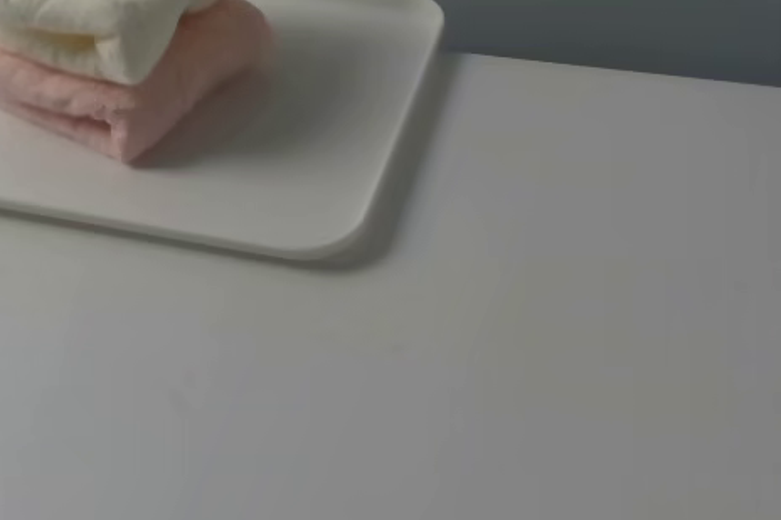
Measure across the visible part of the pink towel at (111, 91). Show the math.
Real size: about 13.6 cm
Opposite edges: (9, 111), (250, 66)
Apparent size = sqrt((250 - 9)^2 + (111 - 66)^2) = 245 px
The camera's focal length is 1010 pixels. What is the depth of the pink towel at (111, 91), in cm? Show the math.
Depth = focal length * real size / apparent size = 1010 * 13.6 / 245 = 56.1 cm
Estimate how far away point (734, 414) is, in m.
0.44
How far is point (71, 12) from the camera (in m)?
0.50
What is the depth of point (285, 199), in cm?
53.3
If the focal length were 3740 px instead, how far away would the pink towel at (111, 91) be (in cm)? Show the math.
Depth = focal length * real size / apparent size = 3740 * 13.6 / 245 = 207.6 cm
